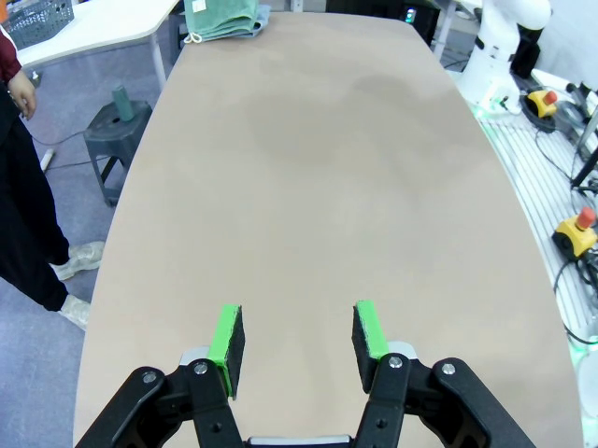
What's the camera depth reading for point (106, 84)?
about 213.6 centimetres
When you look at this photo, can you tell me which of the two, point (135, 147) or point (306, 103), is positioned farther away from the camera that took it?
point (135, 147)
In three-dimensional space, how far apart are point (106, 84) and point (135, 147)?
about 143.9 centimetres
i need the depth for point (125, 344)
about 32.0 centimetres
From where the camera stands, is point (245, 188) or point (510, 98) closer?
point (245, 188)
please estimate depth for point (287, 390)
about 30.6 centimetres
